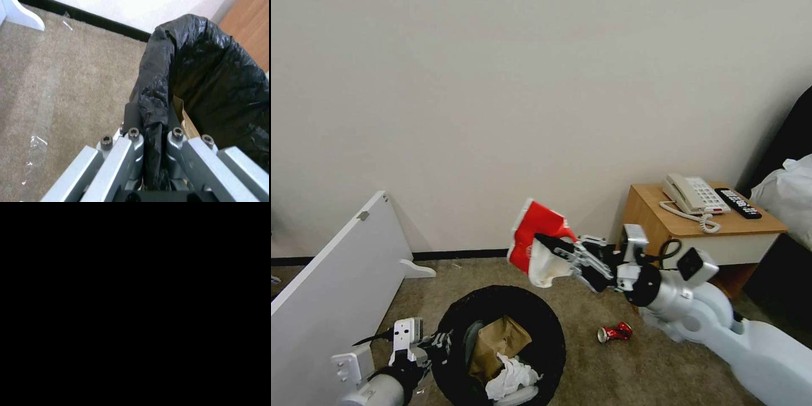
- Tell me which of the point at (x=10, y=126) and the point at (x=18, y=40) is more distant from the lens.
= point at (x=18, y=40)
- Distance of the point at (x=37, y=189) from the lens (centimeters)? Digits only.
= 39.3
- In this image, which is closer: the point at (x=81, y=134) or the point at (x=103, y=66)?
= point at (x=81, y=134)
- The point at (x=81, y=134) to the point at (x=103, y=66), how far (centimeters)? Digits only.
= 27.3
- What distance separates the point at (x=102, y=96) from the camera (centimeters)? Digits only.
= 58.9
- At what distance from the camera does the point at (x=128, y=90) appear (centimeters)? Digits only.
= 65.1
- How far is the point at (x=18, y=40) to the point at (x=10, y=126) (centimeters)? Digits only.
= 28.5
